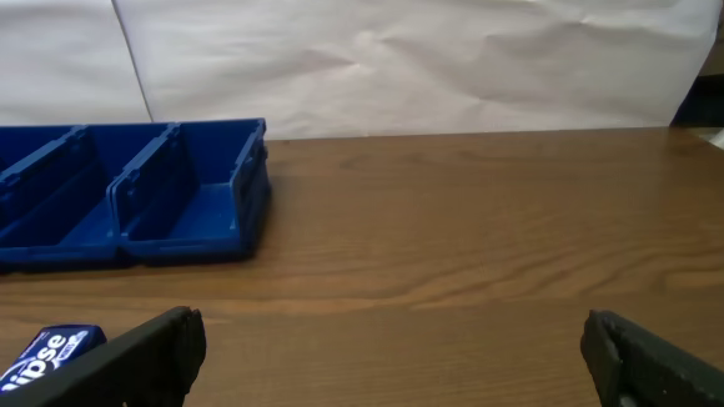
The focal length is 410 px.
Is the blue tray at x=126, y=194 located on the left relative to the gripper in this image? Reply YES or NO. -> YES
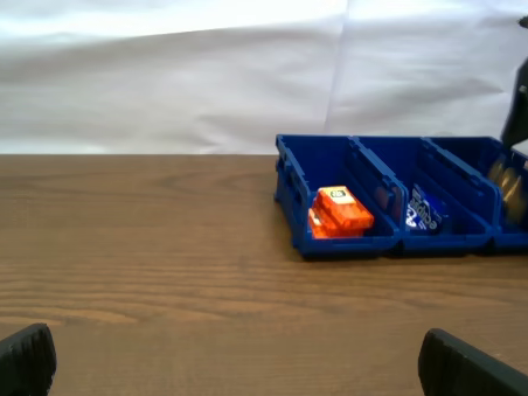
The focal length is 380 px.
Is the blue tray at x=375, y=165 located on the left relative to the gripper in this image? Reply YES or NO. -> NO
